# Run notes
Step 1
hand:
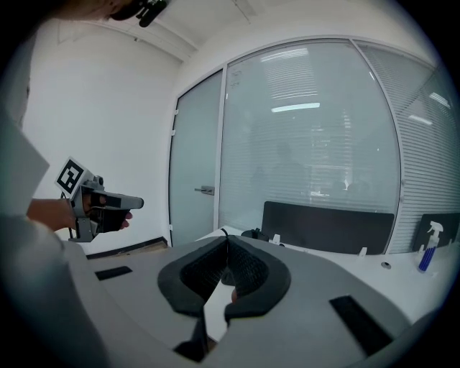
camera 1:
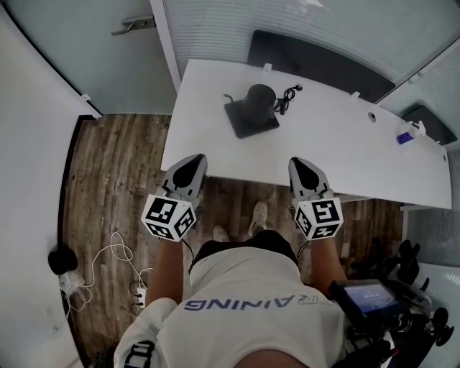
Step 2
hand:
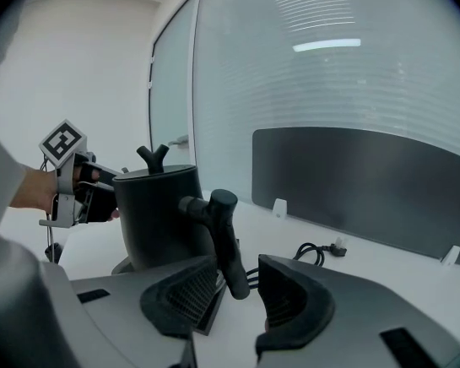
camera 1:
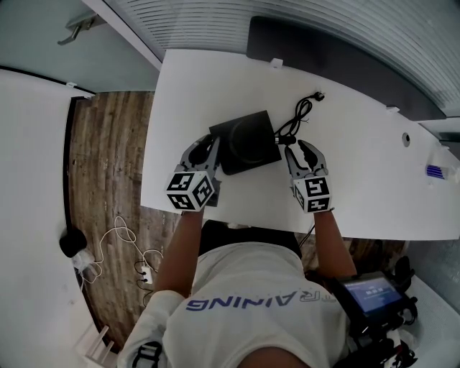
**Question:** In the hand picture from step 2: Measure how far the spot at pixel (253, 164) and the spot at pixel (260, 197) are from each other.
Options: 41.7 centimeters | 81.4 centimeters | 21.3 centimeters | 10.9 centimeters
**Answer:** 10.9 centimeters

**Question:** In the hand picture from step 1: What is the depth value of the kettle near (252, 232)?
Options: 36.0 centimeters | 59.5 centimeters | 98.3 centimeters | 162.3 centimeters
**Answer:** 36.0 centimeters

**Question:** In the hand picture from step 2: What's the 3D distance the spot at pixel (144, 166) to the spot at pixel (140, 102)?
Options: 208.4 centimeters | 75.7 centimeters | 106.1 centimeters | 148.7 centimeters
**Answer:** 75.7 centimeters

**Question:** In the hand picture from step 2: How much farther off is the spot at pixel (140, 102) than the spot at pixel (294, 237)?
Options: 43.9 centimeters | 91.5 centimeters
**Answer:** 91.5 centimeters

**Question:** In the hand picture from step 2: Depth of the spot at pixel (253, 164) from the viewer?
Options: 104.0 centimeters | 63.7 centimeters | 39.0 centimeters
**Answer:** 39.0 centimeters

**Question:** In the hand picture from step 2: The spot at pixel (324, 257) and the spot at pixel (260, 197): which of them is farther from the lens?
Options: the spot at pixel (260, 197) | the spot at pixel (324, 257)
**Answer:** the spot at pixel (260, 197)

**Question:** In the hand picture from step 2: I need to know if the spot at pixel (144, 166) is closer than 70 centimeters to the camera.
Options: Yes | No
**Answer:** No

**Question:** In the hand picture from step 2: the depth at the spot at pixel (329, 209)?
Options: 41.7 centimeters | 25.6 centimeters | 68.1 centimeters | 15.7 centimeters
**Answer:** 25.6 centimeters

